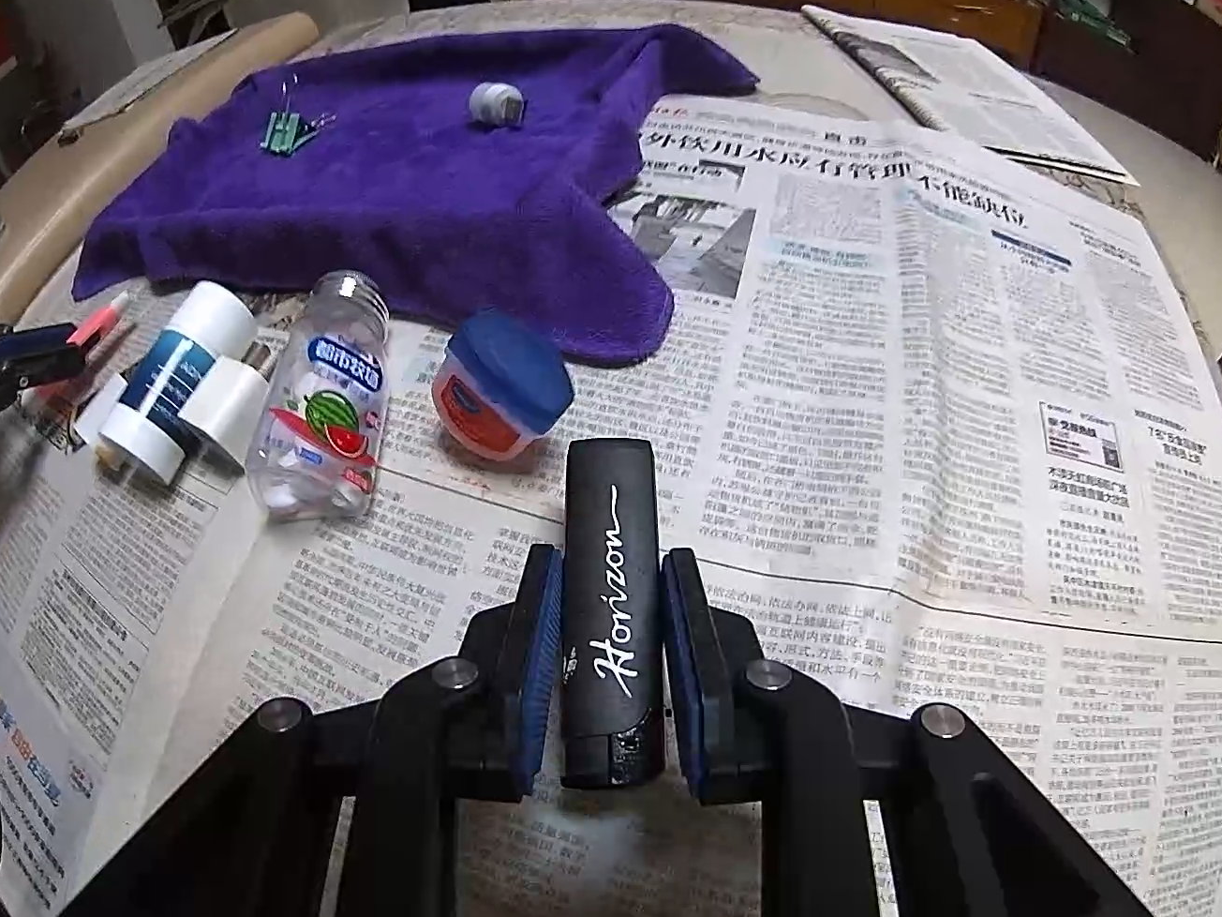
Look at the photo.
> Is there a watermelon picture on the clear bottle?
Yes, the clear bottle's label shows a watermelon.
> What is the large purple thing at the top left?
It is a purple cloth that looks like a towel.
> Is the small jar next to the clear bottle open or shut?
The small jar is shut, with its lid on.
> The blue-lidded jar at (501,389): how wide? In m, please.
About 0.036 m across.
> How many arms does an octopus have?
An octopus has eight arms.
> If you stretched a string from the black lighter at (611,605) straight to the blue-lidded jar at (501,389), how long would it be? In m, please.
Around 0.063 m.
